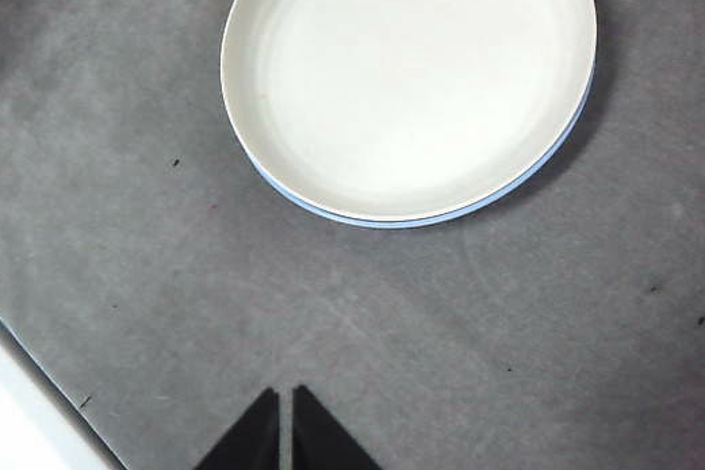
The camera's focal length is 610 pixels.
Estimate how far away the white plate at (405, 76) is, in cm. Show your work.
Real size ≈ 19.8 cm
Opposite edges: (222, 82), (589, 82)
Size in pixels = 589 - 222 = 367 px
Distance = focal length * real size / size in pixels = 610 * 19.8 / 367 = 32.9 cm
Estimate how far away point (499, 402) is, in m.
0.30
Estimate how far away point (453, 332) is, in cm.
31.6
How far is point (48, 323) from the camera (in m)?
0.39
